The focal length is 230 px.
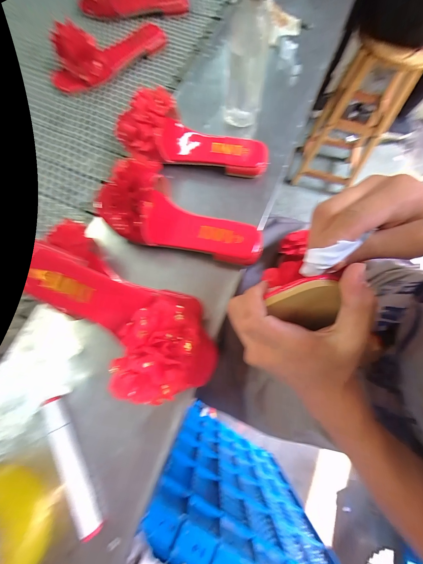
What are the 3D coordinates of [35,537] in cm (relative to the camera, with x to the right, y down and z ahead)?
(-18.7, 27.1, 24.7)

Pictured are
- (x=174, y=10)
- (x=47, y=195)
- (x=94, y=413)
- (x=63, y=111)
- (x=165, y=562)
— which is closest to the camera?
(x=94, y=413)

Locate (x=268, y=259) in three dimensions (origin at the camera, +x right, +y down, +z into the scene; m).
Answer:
(0.114, -0.045, 0.468)

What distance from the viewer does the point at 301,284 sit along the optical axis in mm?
171

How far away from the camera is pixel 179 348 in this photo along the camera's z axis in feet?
0.780

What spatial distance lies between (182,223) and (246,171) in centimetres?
14.7

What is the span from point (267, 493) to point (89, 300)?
0.657 meters

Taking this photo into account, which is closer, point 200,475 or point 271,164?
point 271,164

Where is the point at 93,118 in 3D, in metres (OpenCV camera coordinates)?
(-0.233, -0.324, 0.460)

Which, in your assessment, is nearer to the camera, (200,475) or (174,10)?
(200,475)

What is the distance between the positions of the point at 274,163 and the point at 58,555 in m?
0.589

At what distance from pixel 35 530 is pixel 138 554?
15.7cm

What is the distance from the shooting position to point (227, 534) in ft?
1.208

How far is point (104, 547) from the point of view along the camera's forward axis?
257mm

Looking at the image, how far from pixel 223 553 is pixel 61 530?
0.241 m

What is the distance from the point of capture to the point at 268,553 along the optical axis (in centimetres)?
37.5

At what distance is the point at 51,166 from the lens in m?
0.427

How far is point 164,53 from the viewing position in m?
0.521

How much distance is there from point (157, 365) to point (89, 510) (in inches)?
7.75

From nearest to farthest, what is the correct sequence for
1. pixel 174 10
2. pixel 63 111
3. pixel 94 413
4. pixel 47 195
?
pixel 94 413
pixel 47 195
pixel 63 111
pixel 174 10

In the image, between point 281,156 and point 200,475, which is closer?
point 281,156

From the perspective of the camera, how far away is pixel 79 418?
0.936ft

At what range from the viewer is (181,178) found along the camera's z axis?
389 mm
